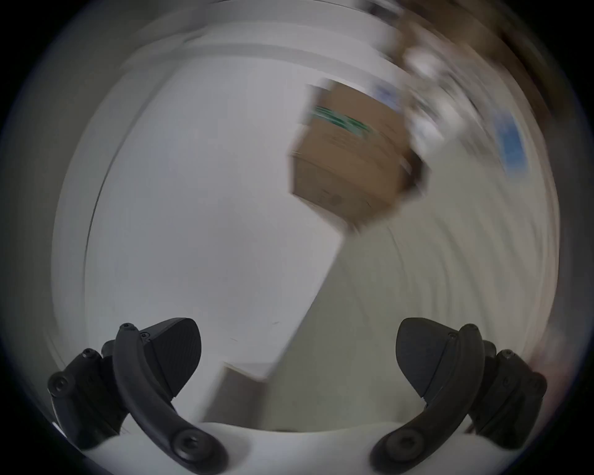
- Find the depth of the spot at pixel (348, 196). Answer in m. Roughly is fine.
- approx. 0.82 m
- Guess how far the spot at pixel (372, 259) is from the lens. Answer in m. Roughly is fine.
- approx. 0.76 m
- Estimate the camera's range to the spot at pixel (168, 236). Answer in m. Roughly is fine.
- approx. 1.24 m
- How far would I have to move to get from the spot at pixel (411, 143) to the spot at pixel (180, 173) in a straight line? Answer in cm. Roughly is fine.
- approx. 169 cm
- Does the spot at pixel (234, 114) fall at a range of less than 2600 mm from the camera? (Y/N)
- Y
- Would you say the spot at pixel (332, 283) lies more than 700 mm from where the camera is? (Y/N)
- Y
